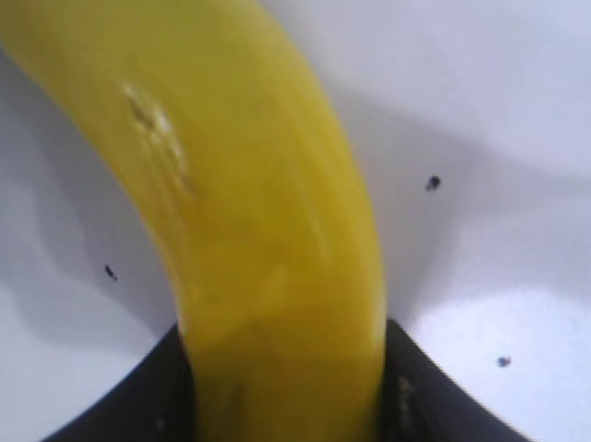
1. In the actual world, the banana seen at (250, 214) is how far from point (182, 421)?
The direct distance between the banana seen at (250, 214) and point (182, 421) works out to 3.7 centimeters.
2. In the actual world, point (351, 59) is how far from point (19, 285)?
The direct distance between point (351, 59) and point (19, 285) works out to 9.4 centimeters.
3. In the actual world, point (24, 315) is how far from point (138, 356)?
The direct distance between point (24, 315) and point (138, 356) works out to 2.9 centimeters.
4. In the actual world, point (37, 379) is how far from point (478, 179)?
The direct distance between point (37, 379) and point (478, 179) works out to 11.7 centimeters.
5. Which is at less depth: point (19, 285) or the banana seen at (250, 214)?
Comparing how far point (19, 285) and the banana seen at (250, 214) are from the camera, the nearer is the banana seen at (250, 214).
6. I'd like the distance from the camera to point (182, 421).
The camera sees point (182, 421) at a depth of 9.7 centimeters.
